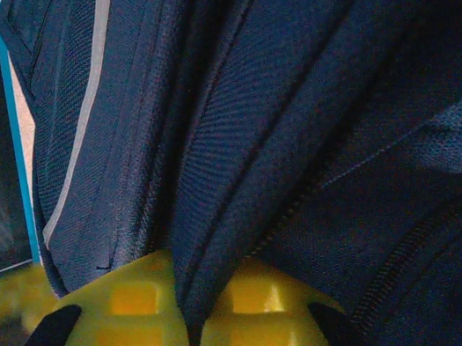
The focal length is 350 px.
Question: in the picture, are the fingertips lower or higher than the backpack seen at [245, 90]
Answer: lower

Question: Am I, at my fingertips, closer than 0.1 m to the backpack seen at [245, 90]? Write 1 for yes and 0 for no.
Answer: 1

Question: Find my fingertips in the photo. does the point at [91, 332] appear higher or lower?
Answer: lower

